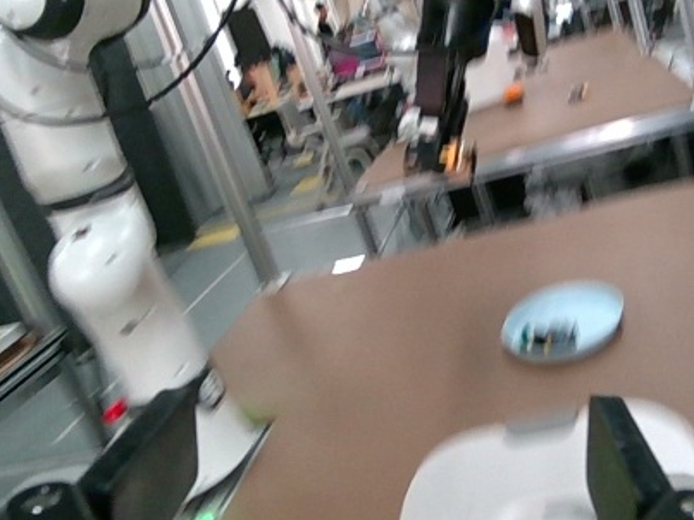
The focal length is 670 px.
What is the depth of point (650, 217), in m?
1.309
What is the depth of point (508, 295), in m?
1.173
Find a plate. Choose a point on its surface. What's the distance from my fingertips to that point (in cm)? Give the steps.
Where the fingertips would meet: pixel (397, 409), depth: about 16.4 cm
Plate: pixel (565, 322), depth: about 99.4 cm
Ahead = object depth - fingertip depth = 99.4 - 16.4 = 83.0 cm
Right of the fingertips: about 19.6 cm
Down from the fingertips: about 17.3 cm
Total distance = sqrt(ahead^2 + right^2 + down^2) = sqrt(83.0^2 + 19.6^2 + 17.3^2) = 87.0 cm
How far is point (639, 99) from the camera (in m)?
2.275
